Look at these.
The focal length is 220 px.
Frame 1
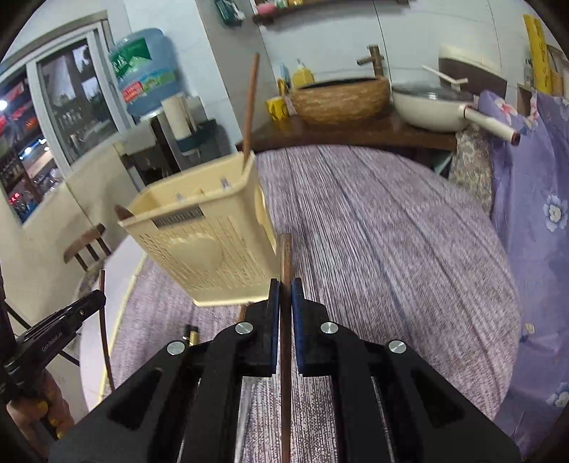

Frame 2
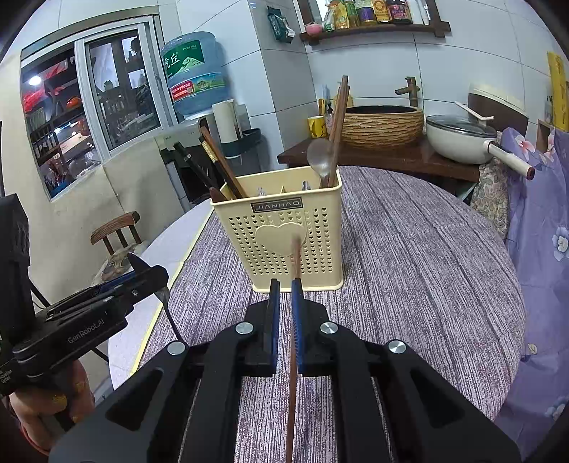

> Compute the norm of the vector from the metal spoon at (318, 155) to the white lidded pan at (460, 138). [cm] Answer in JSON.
{"result_cm": 55.9}
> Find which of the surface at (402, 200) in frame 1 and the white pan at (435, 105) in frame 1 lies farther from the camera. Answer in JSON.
{"result": "white pan at (435, 105) in frame 1"}
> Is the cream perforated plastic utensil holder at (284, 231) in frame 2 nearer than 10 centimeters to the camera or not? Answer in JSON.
{"result": false}
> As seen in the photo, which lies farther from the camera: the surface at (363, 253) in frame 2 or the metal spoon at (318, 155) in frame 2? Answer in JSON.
{"result": "surface at (363, 253) in frame 2"}
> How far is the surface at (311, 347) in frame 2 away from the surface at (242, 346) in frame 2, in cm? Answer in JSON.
{"result_cm": 2.5}
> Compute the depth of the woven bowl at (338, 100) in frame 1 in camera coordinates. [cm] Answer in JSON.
{"result_cm": 57.1}
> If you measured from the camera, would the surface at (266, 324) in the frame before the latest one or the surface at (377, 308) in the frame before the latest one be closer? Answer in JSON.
{"result": "surface at (266, 324) in the frame before the latest one"}
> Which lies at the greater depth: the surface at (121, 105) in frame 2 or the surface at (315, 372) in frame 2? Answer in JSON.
{"result": "surface at (121, 105) in frame 2"}
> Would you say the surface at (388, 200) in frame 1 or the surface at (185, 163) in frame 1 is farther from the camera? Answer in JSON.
{"result": "surface at (185, 163) in frame 1"}
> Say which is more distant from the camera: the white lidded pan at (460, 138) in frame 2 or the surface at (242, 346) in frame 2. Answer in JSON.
{"result": "white lidded pan at (460, 138) in frame 2"}
